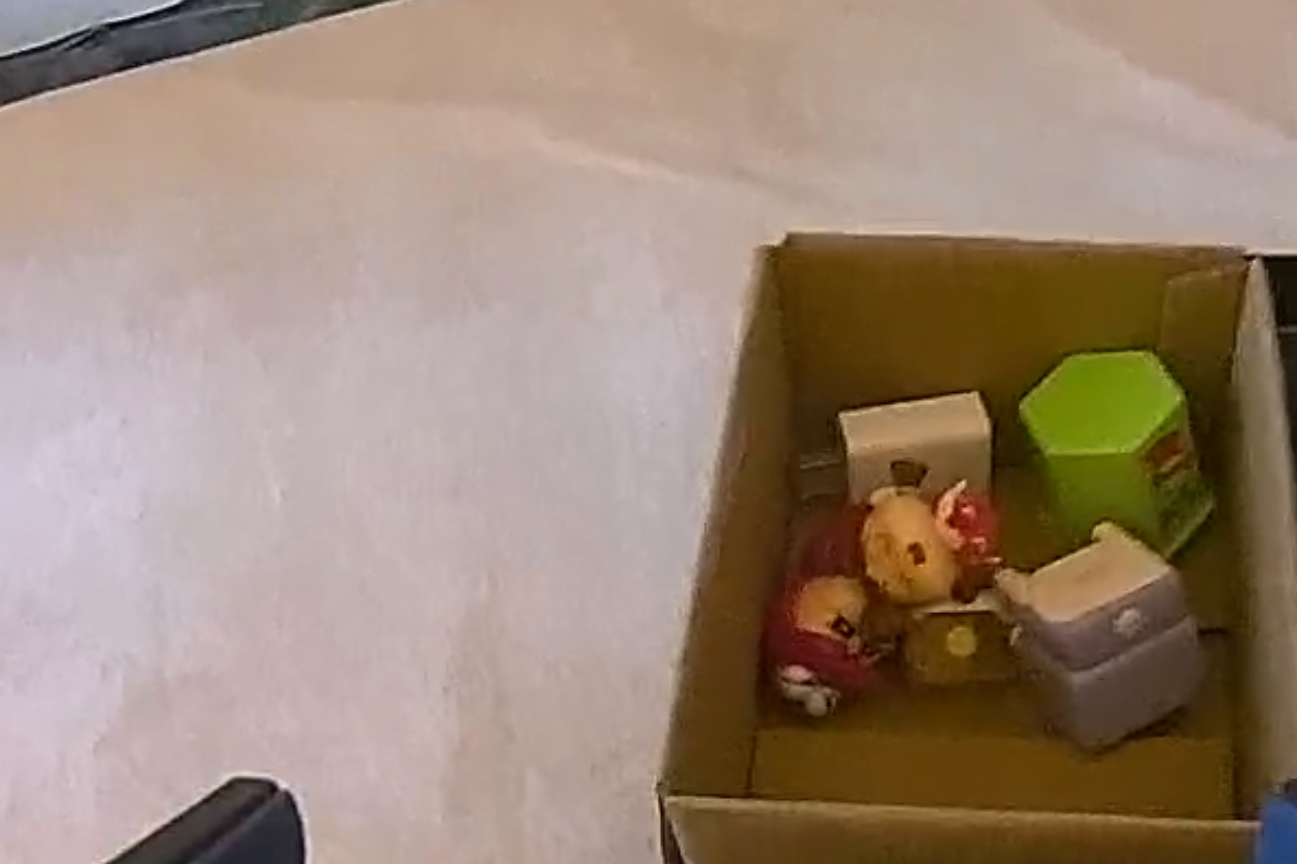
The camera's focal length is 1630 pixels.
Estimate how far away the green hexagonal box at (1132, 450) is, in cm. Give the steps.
Actual span ≈ 4.6 cm
Endpoints: (1041, 474), (1196, 434)
Apparent span = sqrt((1196 - 1041)^2 + (474 - 434)^2) = 160 px
Depth = focal length * actual span / apparent span = 1630 * 4.6 / 160 = 46.9 cm
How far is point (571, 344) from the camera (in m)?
0.586
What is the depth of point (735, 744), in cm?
41.5
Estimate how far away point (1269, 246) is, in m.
0.582
